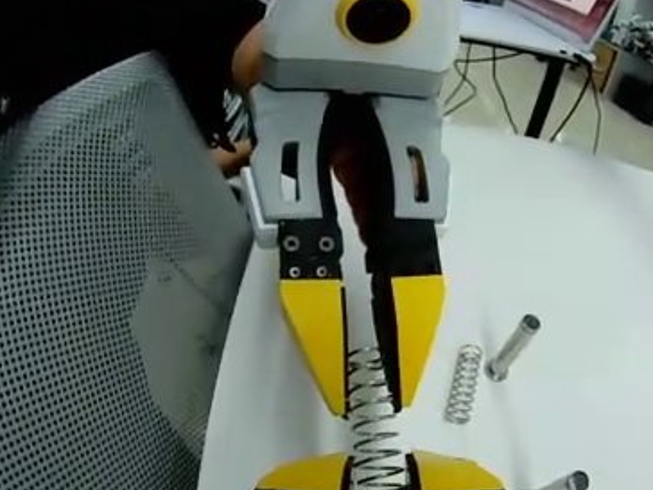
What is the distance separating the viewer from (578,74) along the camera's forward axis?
3.791 m

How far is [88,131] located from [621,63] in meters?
5.285

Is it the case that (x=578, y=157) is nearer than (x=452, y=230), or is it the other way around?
(x=452, y=230)

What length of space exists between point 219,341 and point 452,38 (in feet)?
0.810

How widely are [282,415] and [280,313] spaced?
0.076m

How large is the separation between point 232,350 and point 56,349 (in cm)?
11.9

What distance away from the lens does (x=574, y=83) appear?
363.7 cm

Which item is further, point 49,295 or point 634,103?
point 634,103

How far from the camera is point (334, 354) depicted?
12.6 centimetres

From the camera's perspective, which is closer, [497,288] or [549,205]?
[497,288]

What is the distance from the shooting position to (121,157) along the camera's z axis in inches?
8.10

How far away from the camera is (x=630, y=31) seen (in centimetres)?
320.0

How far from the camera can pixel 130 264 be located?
20.6 centimetres

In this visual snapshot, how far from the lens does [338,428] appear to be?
0.664ft

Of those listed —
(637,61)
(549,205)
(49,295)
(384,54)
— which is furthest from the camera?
(637,61)

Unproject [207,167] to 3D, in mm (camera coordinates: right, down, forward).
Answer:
(-92, -61, 280)

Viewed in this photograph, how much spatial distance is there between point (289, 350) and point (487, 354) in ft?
0.444

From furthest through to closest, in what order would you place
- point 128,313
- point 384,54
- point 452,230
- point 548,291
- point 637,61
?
point 637,61 → point 452,230 → point 548,291 → point 128,313 → point 384,54

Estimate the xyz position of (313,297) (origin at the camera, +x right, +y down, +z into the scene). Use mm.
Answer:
(-5, 18, 130)

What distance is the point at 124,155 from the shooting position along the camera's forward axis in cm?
20.8

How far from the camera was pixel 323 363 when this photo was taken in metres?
0.125

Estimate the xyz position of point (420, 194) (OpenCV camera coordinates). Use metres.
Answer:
(0.037, -0.020, 0.147)

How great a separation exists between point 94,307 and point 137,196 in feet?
0.247
